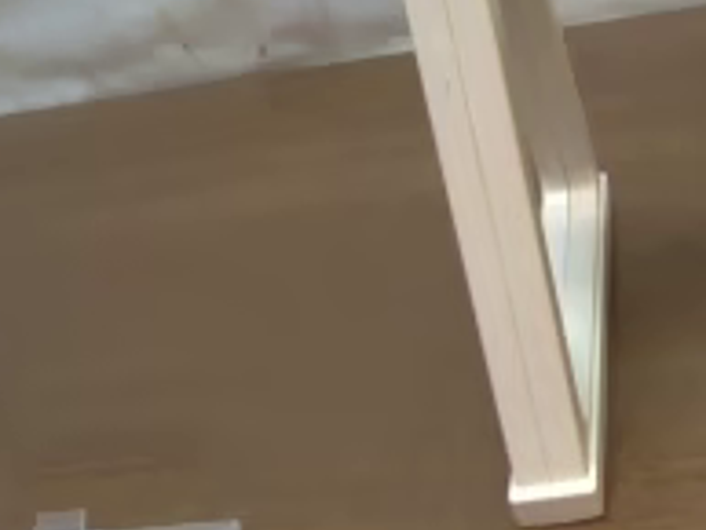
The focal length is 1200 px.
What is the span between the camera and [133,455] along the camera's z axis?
0.435 meters

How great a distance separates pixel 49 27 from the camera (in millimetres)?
699

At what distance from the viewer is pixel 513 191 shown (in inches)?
12.31

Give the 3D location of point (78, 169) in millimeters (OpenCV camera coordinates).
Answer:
(-133, -49, 643)

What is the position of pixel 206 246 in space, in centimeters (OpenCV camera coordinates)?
(-5.9, -0.9, 54.1)

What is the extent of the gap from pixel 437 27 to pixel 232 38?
0.391 meters

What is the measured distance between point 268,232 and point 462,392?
0.515 ft

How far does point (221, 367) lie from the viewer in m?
0.462

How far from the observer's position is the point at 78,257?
565mm

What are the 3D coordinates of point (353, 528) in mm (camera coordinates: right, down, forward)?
(2, 78, 372)

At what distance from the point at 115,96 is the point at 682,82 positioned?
1.078 feet

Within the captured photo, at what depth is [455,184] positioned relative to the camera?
0.316 meters

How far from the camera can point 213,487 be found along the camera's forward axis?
40.8 cm

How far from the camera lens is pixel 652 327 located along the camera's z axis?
40.4 centimetres

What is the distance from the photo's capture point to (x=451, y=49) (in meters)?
0.302

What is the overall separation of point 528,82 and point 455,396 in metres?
0.112
